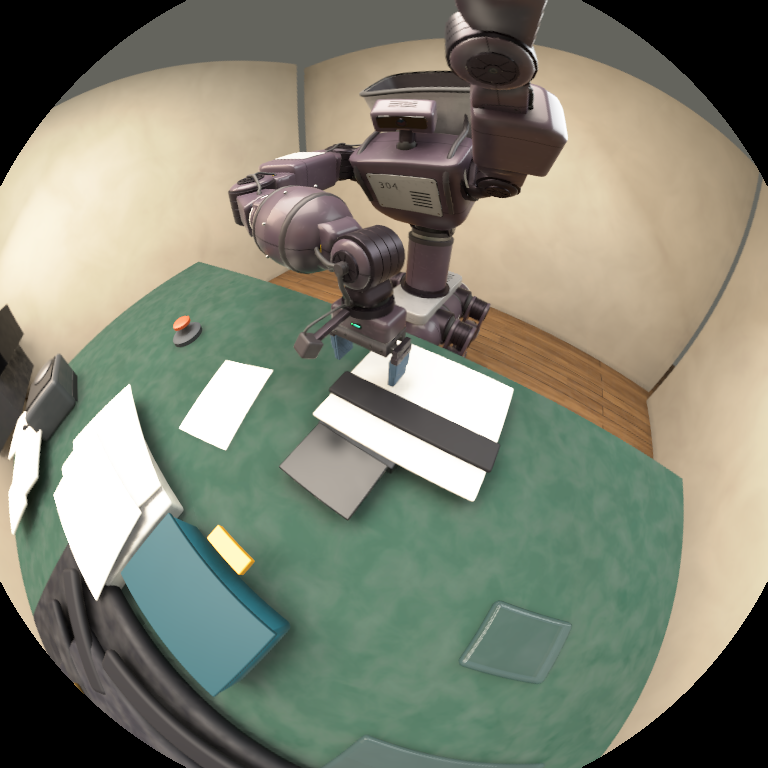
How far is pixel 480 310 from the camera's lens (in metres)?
1.012

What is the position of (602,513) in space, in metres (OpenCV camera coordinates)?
(0.361, 0.214, 0.284)

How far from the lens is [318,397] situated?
0.432 meters

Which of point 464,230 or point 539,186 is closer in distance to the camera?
point 539,186

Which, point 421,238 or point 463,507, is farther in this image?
point 421,238

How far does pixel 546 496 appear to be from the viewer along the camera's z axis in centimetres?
31.7

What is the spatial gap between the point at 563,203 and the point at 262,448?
201.4cm

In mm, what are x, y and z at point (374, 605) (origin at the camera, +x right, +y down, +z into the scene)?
(-11, 264, 231)

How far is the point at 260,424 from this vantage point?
392mm

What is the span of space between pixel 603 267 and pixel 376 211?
6.182ft

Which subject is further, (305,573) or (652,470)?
(652,470)

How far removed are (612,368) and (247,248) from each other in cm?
330.2

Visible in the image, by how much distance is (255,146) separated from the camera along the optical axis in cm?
129.4

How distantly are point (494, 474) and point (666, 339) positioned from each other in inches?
86.12

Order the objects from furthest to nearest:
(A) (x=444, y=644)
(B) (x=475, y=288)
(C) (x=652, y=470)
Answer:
(B) (x=475, y=288), (C) (x=652, y=470), (A) (x=444, y=644)

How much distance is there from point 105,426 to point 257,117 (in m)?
2.408

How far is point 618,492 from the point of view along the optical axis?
0.302m

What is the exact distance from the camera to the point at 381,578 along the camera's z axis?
0.255 metres

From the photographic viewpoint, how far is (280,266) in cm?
227.7

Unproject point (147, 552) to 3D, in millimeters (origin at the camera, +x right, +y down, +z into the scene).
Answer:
(-298, 212, 179)

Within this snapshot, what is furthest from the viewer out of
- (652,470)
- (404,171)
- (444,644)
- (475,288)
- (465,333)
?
(475,288)

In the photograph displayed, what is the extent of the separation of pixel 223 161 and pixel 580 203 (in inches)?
99.99

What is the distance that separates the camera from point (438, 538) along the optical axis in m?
0.289
